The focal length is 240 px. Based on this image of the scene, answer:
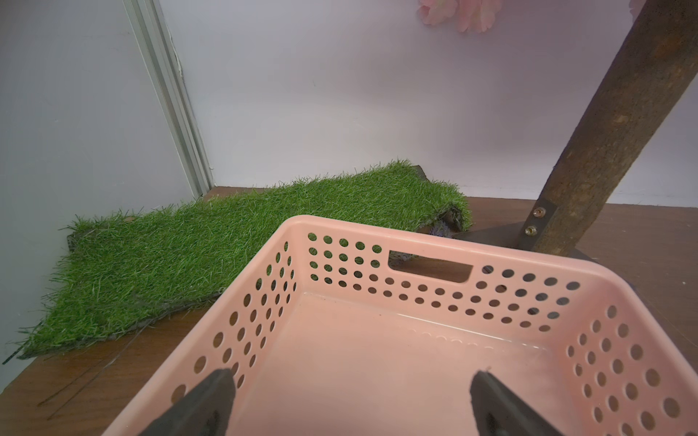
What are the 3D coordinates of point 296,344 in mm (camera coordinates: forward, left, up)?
(231, 49, -104)

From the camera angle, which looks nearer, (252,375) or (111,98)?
(252,375)

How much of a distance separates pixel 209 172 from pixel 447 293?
48.5 centimetres

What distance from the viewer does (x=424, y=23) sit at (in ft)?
1.147

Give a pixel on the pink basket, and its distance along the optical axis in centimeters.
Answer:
(415,241), 21.4 centimeters

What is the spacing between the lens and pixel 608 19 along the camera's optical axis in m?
0.345

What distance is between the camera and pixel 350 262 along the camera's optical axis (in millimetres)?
241

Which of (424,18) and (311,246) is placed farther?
(424,18)

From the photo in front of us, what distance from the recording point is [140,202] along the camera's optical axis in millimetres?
359

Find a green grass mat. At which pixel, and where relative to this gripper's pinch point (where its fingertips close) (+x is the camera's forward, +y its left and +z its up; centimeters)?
(189, 257), offset (18.7, 18.4, 1.9)

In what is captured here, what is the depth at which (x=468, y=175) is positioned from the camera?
0.476 m

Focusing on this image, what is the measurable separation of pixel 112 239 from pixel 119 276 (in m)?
0.064

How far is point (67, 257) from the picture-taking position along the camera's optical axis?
10.40 inches

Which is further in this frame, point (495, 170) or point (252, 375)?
point (495, 170)

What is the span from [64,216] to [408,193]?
0.426m

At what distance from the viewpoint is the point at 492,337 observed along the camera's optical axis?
9.29 inches

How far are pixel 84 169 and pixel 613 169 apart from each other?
56.4 cm

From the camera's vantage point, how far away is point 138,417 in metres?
0.112

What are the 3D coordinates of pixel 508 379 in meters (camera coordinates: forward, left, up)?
(0.205, -0.134, -0.120)
